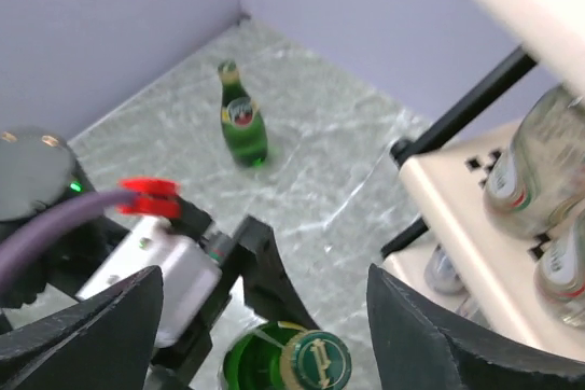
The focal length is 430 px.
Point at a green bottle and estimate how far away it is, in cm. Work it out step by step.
Location: (244, 129)
Opposite edges: (221, 119), (258, 107)
Span in pixels = sqrt((258 - 221)**2 + (119 - 107)**2) = 39 px
True span ~ 5.7 cm
Distance from the camera = focal length * true span / span in pixels = 430 * 5.7 / 39 = 62.8 cm
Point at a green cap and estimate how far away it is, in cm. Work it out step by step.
Location: (316, 358)
Opposite edges: (281, 366), (350, 366)
Span in pixels = 350 - 281 = 69 px
True span ~ 2.9 cm
Distance from the camera = focal length * true span / span in pixels = 430 * 2.9 / 69 = 18.1 cm
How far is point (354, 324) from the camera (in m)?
0.559
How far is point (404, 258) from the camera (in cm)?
56.7
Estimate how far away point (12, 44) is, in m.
0.673
